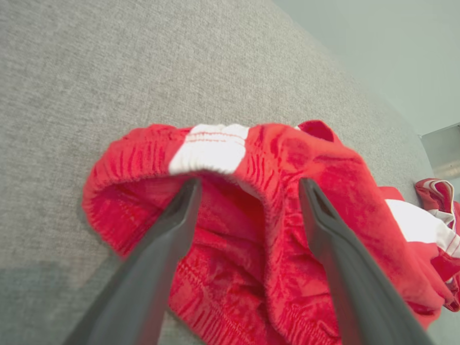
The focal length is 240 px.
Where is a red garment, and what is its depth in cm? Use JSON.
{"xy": [250, 298], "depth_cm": 12.5}
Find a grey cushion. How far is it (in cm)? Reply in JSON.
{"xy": [52, 74], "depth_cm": 10.7}
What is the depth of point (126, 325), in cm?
5.6
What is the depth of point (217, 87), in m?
0.17
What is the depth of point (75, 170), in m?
0.10
